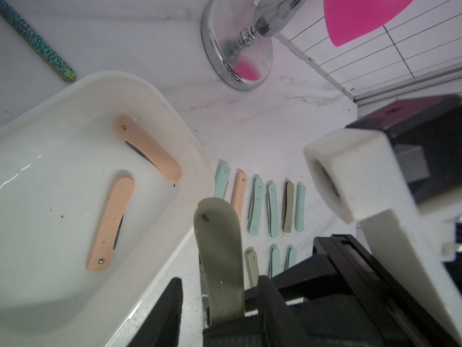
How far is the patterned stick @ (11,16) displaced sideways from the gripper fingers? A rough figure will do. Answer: Maybe 18 centimetres to the left.
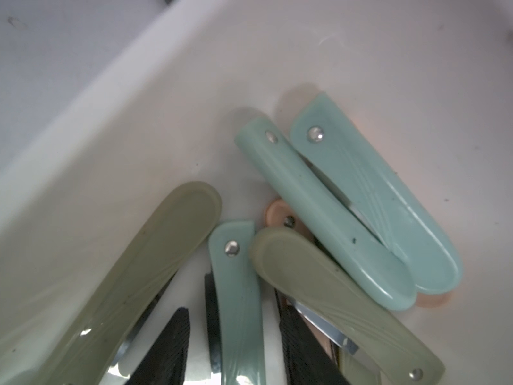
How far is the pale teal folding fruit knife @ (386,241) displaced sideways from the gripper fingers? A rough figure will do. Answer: Maybe 6 centimetres to the right.
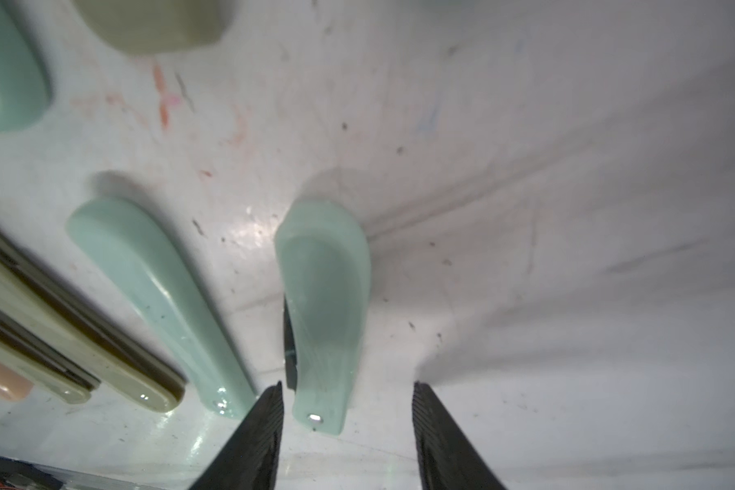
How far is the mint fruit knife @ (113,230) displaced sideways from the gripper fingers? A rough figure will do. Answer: Maybe 6 centimetres to the left.
